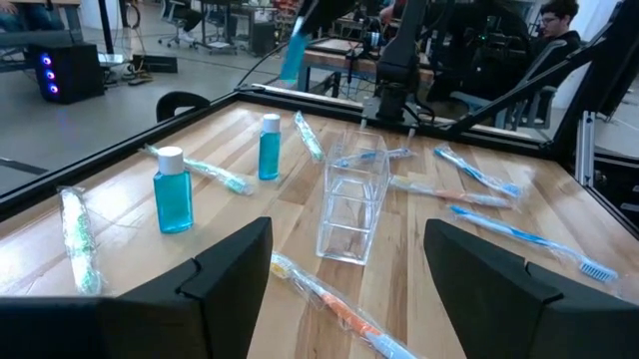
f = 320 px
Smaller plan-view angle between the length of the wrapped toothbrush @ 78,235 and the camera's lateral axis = 53°
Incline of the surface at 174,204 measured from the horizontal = 89°
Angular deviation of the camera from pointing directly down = 61°
